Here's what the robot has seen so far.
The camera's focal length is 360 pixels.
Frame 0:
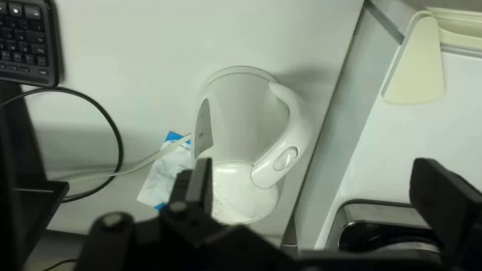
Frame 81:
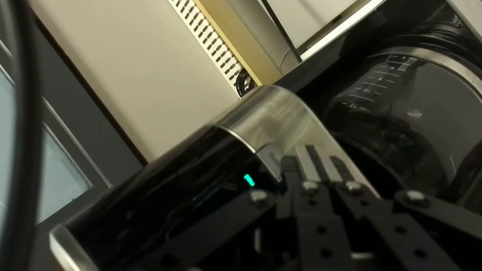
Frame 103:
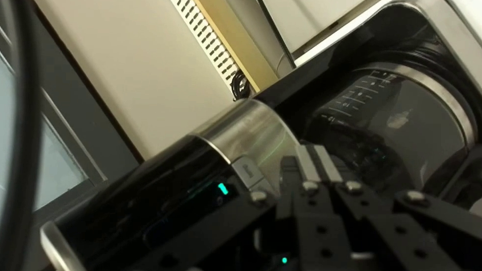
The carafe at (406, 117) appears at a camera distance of 28.6 cm.
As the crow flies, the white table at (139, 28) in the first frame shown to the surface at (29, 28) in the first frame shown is 16.8 cm.
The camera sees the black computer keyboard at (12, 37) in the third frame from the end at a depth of 58.1 cm.
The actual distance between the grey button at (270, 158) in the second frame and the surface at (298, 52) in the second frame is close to 55.3 cm.
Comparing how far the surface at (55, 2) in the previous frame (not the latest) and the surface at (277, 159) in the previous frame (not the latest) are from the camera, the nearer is the surface at (277, 159) in the previous frame (not the latest).
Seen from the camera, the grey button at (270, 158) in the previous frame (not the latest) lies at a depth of 17.5 cm.
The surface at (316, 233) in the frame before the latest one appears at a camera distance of 9.6 cm.
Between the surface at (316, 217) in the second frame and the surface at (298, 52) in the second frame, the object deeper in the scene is the surface at (298, 52) in the second frame.
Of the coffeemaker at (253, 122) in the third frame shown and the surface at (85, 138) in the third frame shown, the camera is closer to the coffeemaker at (253, 122) in the third frame shown.
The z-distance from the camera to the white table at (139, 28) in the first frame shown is 58.7 cm.
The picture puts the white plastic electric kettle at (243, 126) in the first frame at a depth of 48.8 cm.
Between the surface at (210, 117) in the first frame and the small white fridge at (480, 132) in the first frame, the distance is 38.4 cm.
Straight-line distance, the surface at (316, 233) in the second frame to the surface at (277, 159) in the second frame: 8.1 cm.
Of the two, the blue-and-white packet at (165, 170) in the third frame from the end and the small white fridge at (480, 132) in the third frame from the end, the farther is the blue-and-white packet.
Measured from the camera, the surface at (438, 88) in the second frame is 27.3 cm away.
